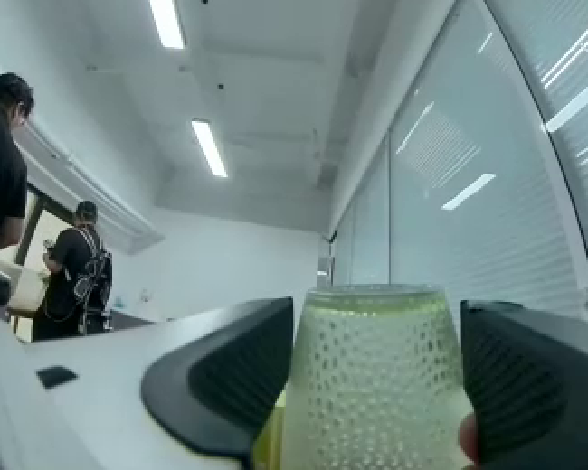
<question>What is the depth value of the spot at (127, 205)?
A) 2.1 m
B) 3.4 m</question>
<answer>B</answer>
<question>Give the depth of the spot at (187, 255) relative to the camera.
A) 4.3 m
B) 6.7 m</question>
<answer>A</answer>
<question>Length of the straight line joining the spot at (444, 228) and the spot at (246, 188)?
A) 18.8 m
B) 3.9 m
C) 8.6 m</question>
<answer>B</answer>
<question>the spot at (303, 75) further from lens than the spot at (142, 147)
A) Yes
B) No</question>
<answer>B</answer>
